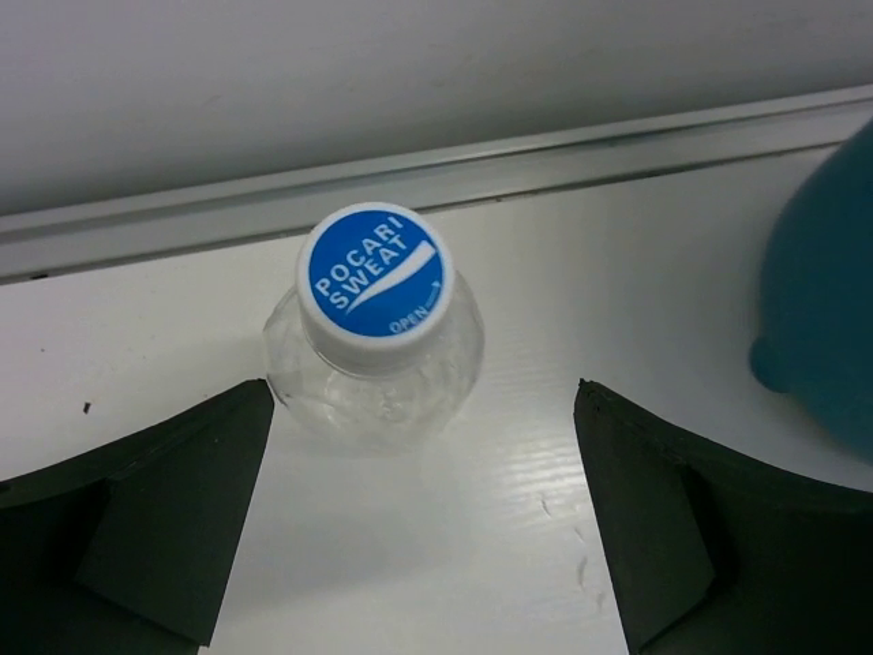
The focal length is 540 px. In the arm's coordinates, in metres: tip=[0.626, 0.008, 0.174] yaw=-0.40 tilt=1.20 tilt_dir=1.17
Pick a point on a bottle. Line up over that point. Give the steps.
Bottle: pixel (374, 341)
Spot straight below the gripper: (417, 394)
Error right in the image ≈ -0.006 m
Error up in the image ≈ -0.002 m
Image right, in the arm's axes = (cos(yaw), sin(yaw)) = (cos(-0.40), sin(-0.40)) = (0.921, -0.389)
Image up, in the arm's axes = (-sin(yaw), cos(yaw)) = (0.389, 0.921)
Move = error right * image right + error up * image up = -0.006 * (0.921, -0.389) + (-0.002) * (0.389, 0.921) = (-0.006, 0.000) m
Goal = tip + move = (0.626, 0.008) + (-0.006, 0.000) = (0.620, 0.008) m
Length of the move = sqrt((-0.006)^2 + 0.000^2) = 0.006 m
Already lined up (within 0.02 m)? 0.006 < 0.02, so yes
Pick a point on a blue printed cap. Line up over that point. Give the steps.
Blue printed cap: pixel (374, 266)
Spot straight below the gripper: (417, 394)
Error right in the image ≈ -0.006 m
Error up in the image ≈ 0.012 m
Image right, in the arm's axes = (cos(yaw), sin(yaw)) = (cos(-0.40), sin(-0.40)) = (0.921, -0.389)
Image up, in the arm's axes = (-sin(yaw), cos(yaw)) = (0.389, 0.921)
Move = error right * image right + error up * image up = -0.006 * (0.921, -0.389) + 0.012 * (0.389, 0.921) = (-0.001, 0.013) m
Goal = tip + move = (0.626, 0.008) + (-0.001, 0.013) = (0.625, 0.021) m
Length of the move = sqrt((-0.001)^2 + 0.013^2) = 0.013 m
Already lined up (within 0.02 m)? 0.013 < 0.02, so yes
